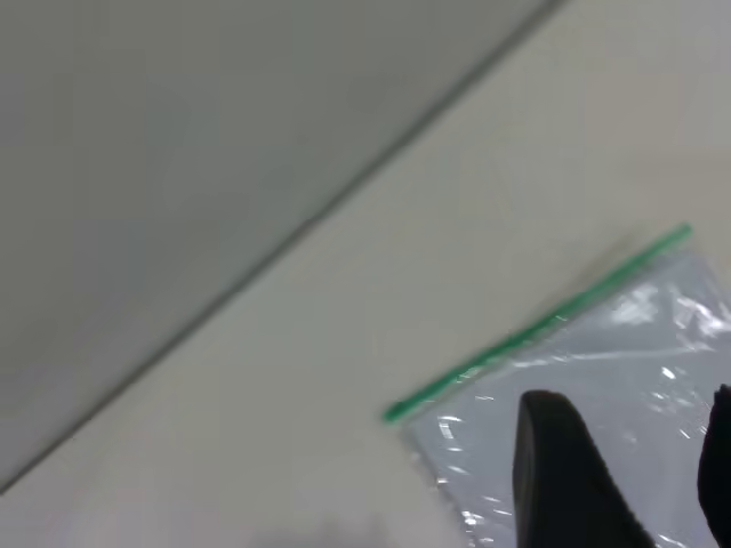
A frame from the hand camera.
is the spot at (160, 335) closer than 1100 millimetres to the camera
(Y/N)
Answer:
Y.
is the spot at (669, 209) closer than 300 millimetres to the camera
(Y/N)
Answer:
N.
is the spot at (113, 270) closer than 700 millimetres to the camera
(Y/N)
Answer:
Y.
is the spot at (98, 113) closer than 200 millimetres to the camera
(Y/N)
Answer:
N.
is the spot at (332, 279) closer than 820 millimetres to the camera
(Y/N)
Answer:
Y.
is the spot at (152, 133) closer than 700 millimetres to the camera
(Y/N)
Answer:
Y.
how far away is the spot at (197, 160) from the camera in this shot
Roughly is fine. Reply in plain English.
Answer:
It's 449 millimetres away.
